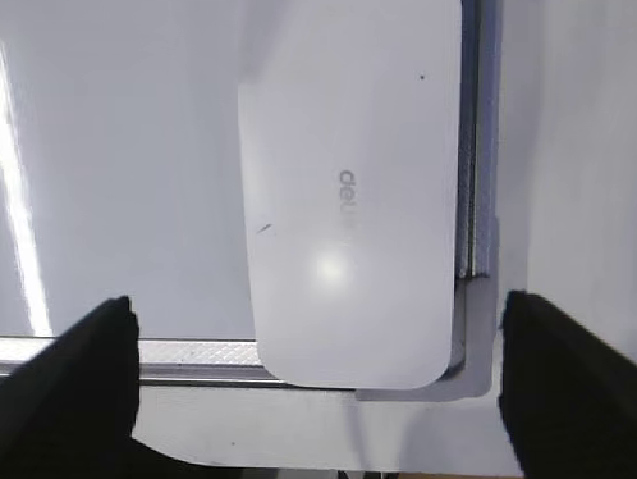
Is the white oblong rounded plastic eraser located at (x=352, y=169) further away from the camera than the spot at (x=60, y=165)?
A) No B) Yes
A
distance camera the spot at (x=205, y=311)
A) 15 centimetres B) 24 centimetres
B
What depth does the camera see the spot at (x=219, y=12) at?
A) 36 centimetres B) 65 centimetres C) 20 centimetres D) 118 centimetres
C
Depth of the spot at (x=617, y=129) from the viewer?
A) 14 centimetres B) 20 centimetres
B
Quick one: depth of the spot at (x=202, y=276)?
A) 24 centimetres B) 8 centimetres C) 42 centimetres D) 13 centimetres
A
